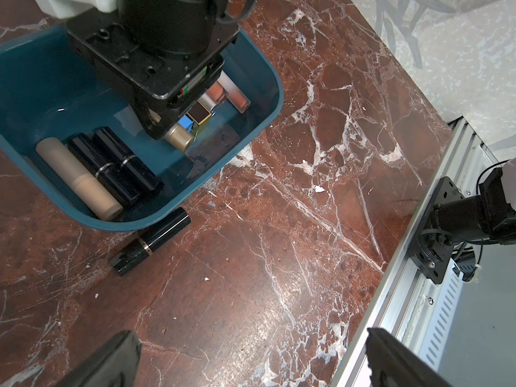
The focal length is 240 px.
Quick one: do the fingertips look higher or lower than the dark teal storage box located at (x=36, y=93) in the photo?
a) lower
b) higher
a
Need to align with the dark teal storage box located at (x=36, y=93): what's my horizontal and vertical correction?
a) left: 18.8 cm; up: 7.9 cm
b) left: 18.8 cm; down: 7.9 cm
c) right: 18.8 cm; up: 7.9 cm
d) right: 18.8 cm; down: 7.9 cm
a
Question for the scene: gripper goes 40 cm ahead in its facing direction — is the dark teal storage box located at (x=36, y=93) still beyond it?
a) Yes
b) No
b
